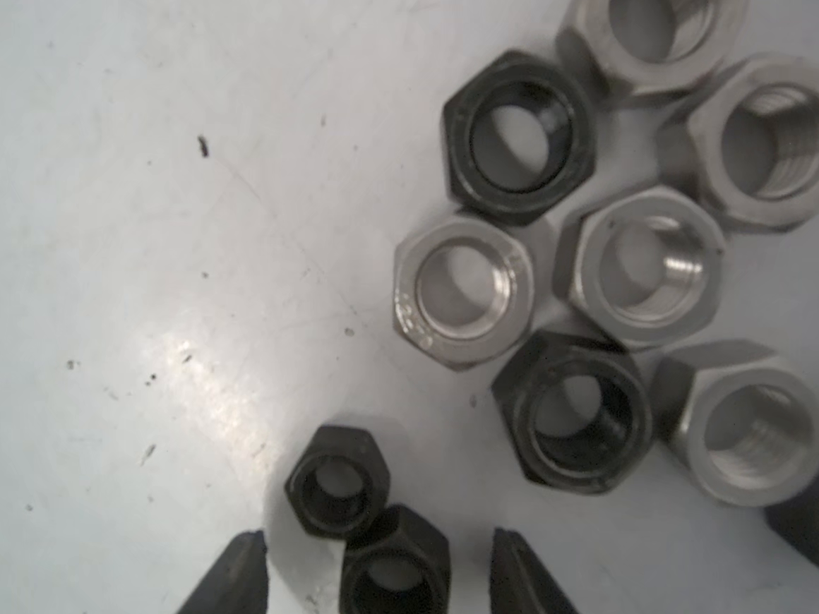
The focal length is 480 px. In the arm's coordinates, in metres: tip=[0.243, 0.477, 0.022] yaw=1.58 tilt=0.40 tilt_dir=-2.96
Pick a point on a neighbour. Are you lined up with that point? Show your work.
Neighbour: at (337, 480)
Where the gripper would land: (387, 558)
Error right in the image ≈ -0.011 m
Error up in the image ≈ 0.015 m
Image right, in the arm's axes = (cos(yaw), sin(yaw)) = (cos(1.58), sin(1.58)) = (-0.009, 1.000)
Image up, in the arm's axes = (-sin(yaw), cos(yaw)) = (-1.000, -0.009)
Move = error right × image right + error up × image up = -0.011 × (-0.009, 1.000) + 0.015 × (-1.000, -0.009) = (-0.015, -0.011) m
New position = tip + move = (0.243, 0.477) + (-0.015, -0.011) = (0.228, 0.466) m
Distance to move = √((-0.015)² + (-0.011)²) = 0.019 m
Lined up (within 0.02 m)? 0.019 < 0.02, so yes
